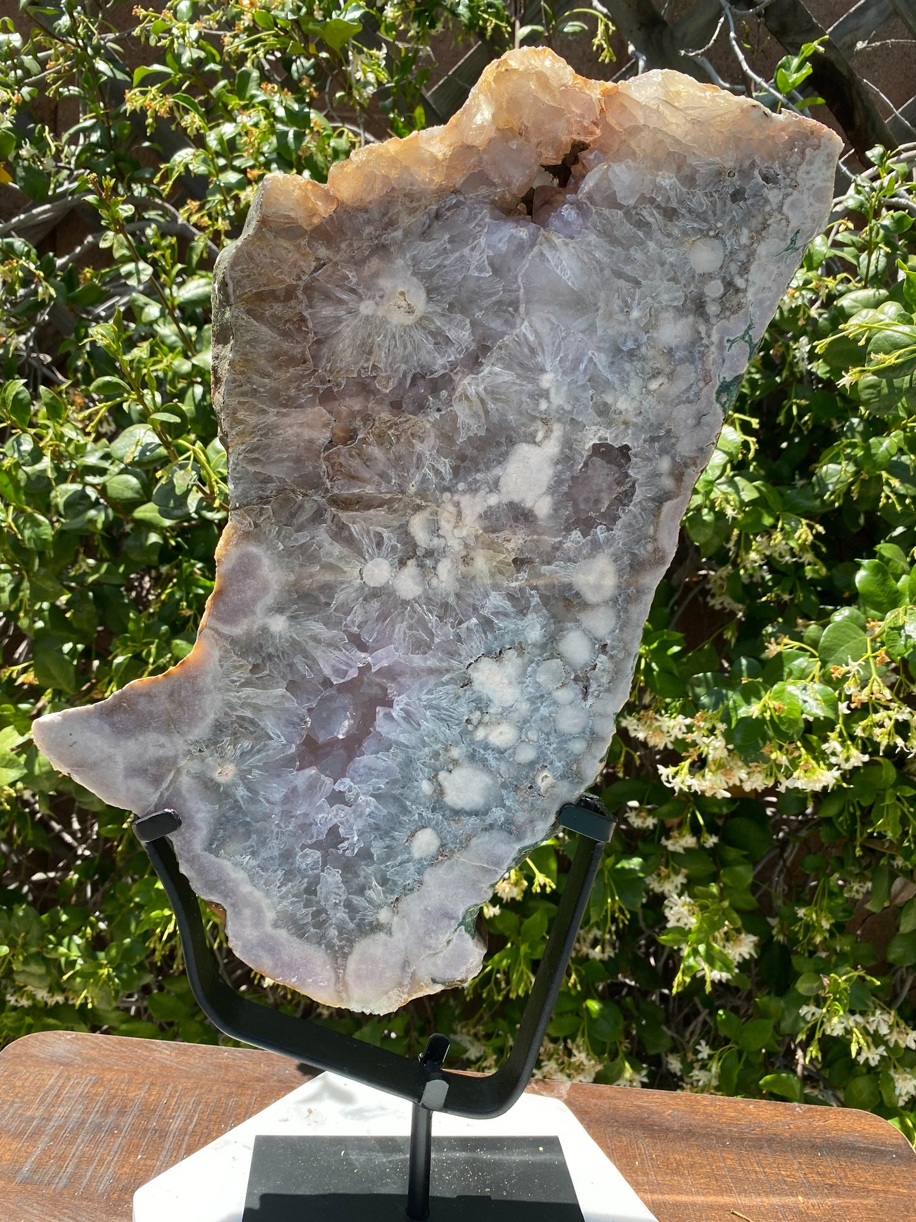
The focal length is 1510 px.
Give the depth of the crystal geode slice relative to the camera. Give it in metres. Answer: 0.582 meters
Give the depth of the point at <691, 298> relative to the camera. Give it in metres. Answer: 0.565 meters
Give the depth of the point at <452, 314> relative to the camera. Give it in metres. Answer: 0.565 meters
